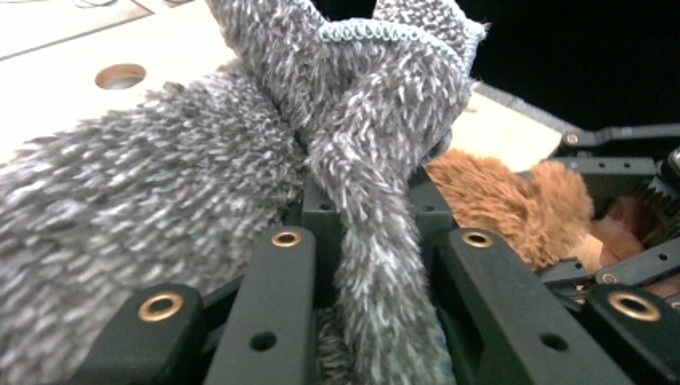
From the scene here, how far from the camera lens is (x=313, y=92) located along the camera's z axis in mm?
121

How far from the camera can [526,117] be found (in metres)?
0.377

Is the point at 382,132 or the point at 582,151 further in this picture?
the point at 582,151

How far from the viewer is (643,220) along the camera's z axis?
0.561 ft

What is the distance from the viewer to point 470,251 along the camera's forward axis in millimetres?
73

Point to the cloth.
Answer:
(161, 199)

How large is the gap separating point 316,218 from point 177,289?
3.5 cm

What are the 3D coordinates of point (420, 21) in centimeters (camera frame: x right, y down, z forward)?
(2.7, -5.5, 11.3)

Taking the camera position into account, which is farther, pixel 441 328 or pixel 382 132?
pixel 382 132

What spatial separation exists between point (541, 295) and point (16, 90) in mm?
430

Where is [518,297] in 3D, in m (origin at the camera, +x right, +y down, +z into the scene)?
(0.031, 0.018, 0.060)

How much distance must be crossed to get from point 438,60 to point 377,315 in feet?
0.236

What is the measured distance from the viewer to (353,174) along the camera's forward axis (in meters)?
0.087

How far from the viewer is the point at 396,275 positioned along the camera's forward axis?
0.073m

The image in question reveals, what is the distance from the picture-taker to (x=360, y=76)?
0.109m

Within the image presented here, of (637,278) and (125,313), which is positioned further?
(637,278)

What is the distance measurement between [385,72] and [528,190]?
11.1 cm

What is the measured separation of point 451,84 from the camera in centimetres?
9.9

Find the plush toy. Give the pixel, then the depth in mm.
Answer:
[514,199], 163 mm
